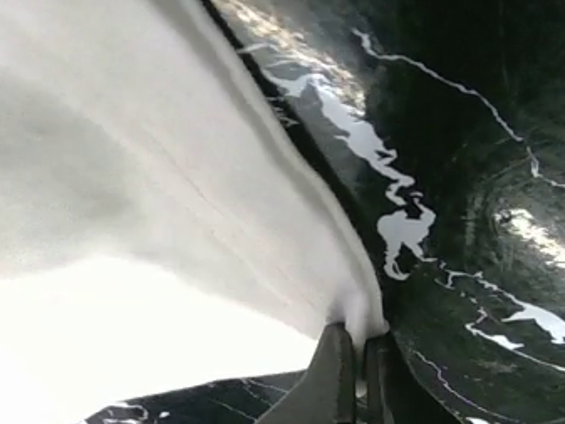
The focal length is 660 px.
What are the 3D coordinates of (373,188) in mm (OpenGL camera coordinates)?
(16, 4, -113)

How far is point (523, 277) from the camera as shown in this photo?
120 mm

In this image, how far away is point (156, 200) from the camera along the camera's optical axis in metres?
0.123

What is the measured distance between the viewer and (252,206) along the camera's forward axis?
11.7 cm

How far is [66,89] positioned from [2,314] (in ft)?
0.273

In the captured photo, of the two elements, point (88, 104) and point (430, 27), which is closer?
point (430, 27)

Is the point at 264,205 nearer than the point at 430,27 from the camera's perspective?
No

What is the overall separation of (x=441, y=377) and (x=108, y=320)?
0.082 m

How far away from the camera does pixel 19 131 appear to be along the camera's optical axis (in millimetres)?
115

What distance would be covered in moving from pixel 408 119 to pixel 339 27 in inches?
0.71

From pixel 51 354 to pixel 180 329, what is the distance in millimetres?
47

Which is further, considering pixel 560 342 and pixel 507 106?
pixel 560 342

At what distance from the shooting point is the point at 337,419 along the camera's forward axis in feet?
0.297

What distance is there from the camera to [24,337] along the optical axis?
0.177 metres

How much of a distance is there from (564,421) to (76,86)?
0.139 m

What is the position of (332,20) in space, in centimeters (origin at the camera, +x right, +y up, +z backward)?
(0.7, 2.6, -9.0)

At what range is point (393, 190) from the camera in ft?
0.367

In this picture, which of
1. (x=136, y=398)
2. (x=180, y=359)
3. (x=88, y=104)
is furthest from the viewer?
(x=136, y=398)

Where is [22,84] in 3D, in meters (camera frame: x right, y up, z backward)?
(-0.039, 0.019, -0.107)

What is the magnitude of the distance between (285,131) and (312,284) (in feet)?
0.119

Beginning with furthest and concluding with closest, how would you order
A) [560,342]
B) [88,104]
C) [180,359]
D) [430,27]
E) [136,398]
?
1. [136,398]
2. [180,359]
3. [560,342]
4. [88,104]
5. [430,27]

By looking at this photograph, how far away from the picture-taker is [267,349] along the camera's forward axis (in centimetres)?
15.7

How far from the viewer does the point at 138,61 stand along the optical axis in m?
0.098
